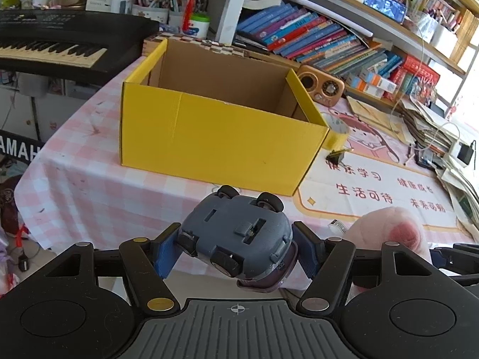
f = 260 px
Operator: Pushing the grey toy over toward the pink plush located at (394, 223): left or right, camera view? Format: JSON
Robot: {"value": "right"}
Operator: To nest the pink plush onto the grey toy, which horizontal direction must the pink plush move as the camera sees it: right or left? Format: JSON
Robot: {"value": "left"}
